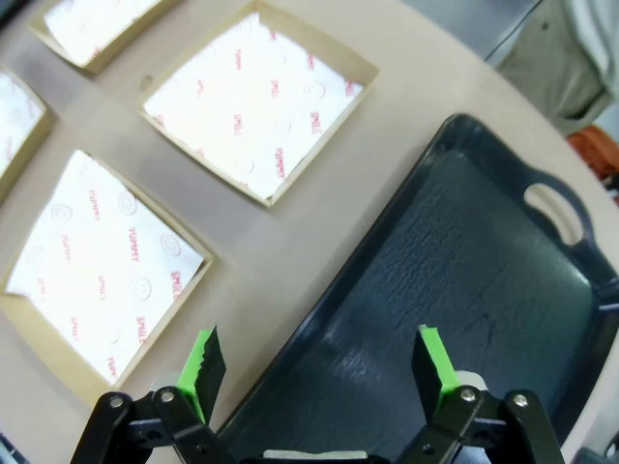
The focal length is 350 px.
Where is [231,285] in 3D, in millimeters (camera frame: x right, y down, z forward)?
(-59, 32, 243)

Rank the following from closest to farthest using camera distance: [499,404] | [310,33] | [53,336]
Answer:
[499,404], [53,336], [310,33]

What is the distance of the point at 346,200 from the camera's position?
26.4 cm

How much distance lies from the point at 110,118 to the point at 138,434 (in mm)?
257

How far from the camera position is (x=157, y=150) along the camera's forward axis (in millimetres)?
248

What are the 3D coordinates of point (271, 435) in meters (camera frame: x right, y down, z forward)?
(-0.031, 0.143, 0.229)

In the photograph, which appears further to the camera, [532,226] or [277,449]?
[532,226]

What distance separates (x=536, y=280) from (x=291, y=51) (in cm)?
29.8

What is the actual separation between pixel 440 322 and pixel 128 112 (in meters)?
0.304

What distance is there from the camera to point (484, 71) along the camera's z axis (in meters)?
0.298

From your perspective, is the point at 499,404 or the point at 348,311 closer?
the point at 499,404

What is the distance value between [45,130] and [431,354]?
330mm

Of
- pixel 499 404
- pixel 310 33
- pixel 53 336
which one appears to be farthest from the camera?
pixel 310 33

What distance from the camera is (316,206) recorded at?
0.853 feet

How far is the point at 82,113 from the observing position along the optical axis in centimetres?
24.4

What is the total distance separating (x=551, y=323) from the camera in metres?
0.272

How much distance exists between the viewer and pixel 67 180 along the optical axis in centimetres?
20.3

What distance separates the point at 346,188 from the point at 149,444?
0.219 meters

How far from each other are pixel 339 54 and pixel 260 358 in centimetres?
24.7

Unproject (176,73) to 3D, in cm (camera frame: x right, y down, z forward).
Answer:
(-10.9, -13.1, 24.2)

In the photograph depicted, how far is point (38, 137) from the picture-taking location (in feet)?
0.742

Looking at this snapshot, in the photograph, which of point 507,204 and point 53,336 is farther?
point 507,204

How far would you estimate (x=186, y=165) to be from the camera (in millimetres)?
250
